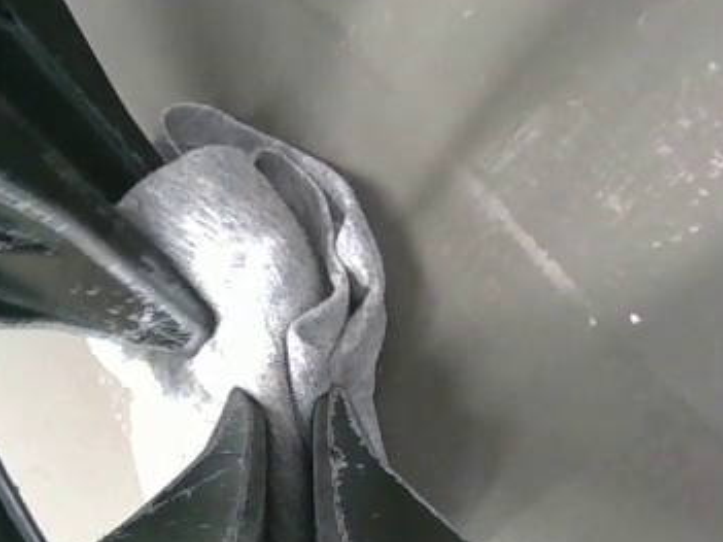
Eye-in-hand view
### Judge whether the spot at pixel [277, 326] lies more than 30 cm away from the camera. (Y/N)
N.

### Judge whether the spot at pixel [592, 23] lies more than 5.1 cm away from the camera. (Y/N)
Y.

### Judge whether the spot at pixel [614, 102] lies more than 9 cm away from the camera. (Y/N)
Y.

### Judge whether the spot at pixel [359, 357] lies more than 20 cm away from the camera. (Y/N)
N.

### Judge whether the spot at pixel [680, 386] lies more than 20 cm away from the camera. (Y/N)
N.

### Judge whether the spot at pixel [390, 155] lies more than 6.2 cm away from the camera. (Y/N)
Y.

